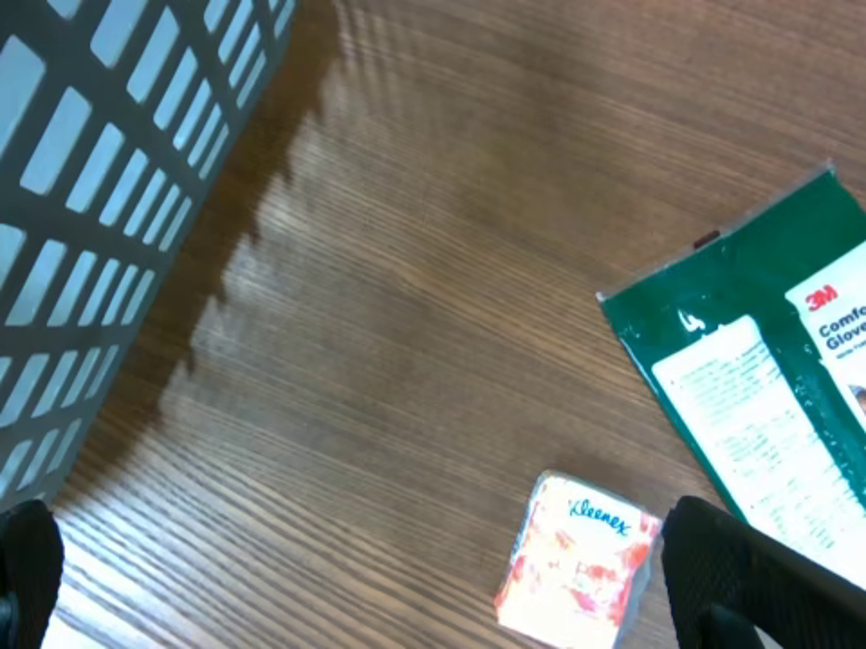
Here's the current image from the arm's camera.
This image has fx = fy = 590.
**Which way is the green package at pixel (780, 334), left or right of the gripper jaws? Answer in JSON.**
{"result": "right"}

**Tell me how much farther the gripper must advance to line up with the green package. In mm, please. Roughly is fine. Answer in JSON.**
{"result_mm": 183}

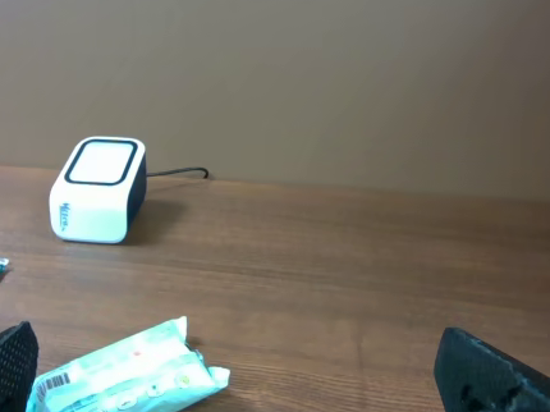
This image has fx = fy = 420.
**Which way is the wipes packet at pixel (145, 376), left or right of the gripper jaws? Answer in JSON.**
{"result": "left"}

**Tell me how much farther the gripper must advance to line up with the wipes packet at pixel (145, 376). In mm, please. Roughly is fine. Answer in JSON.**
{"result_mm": 121}

